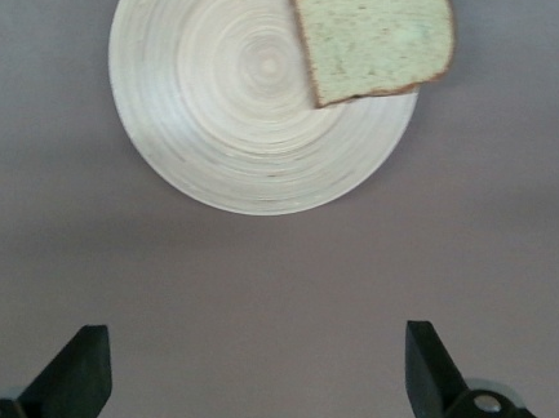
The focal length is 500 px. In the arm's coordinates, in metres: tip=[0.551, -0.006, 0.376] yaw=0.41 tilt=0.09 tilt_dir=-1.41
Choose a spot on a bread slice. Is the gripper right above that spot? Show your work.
Bread slice: pixel (375, 34)
Spot straight below the gripper: (290, 140)
Gap right in the image ≈ 0.082 m
Gap up in the image ≈ 0.106 m
Image right, in the arm's axes = (cos(yaw), sin(yaw)) = (cos(0.41), sin(0.41)) = (0.917, 0.399)
Image up, in the arm's axes = (-sin(yaw), cos(yaw)) = (-0.399, 0.917)
Move = gap right × image right + gap up × image up = 0.082 × (0.917, 0.399) + 0.106 × (-0.399, 0.917) = (0.033, 0.130) m
Goal = tip + move = (0.551, -0.006) + (0.033, 0.130) = (0.584, 0.124) m
Length of the move = √(0.033² + 0.130²) = 0.134 m
Lined up (within 0.02 m)? 0.134 ≥ 0.02, so no
